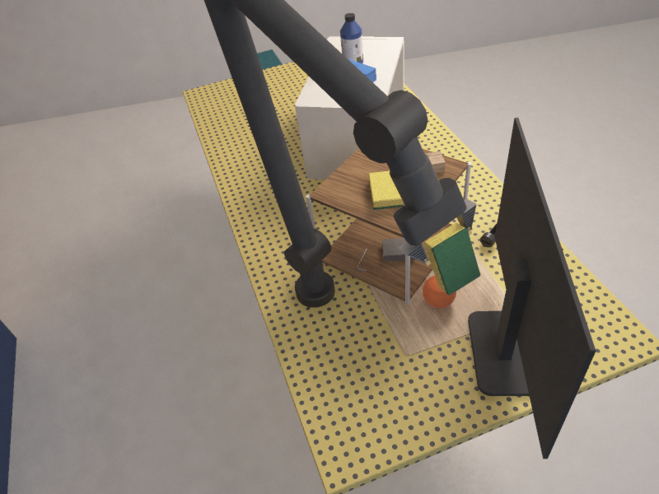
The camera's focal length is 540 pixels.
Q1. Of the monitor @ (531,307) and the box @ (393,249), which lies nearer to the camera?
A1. The monitor

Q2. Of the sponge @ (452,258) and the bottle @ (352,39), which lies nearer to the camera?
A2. The sponge

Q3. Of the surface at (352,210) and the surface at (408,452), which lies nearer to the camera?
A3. The surface at (408,452)

